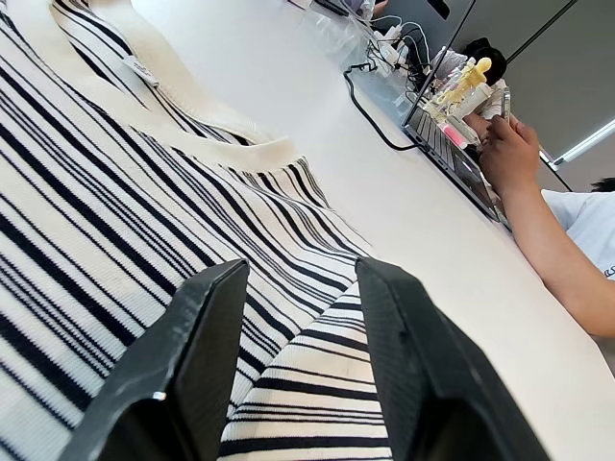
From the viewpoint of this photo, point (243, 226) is 0.14 meters away.
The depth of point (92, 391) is 0.07 meters.
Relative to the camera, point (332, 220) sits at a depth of 0.20 meters.
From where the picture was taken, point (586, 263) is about 0.48 meters away.
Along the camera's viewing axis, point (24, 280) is 0.08 meters out.
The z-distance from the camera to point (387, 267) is 0.08 meters.
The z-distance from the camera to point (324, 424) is 0.11 meters.
